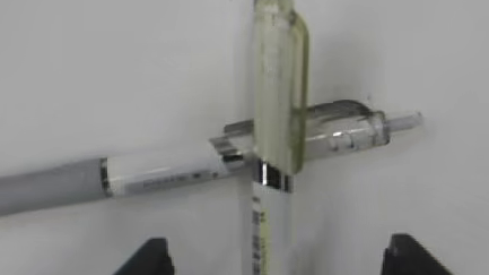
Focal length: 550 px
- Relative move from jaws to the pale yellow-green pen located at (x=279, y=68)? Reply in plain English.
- The TCP reaches the pale yellow-green pen located at (x=279, y=68) after a tool-frame translation of 0.2 cm right, 2.8 cm up and 4.3 cm forward.
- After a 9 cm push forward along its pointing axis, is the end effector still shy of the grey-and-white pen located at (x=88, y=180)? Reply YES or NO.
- NO
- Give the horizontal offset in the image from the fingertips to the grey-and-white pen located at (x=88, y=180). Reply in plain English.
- With respect to the gripper tips, the lateral displacement of the grey-and-white pen located at (x=88, y=180) is 5.2 cm left.
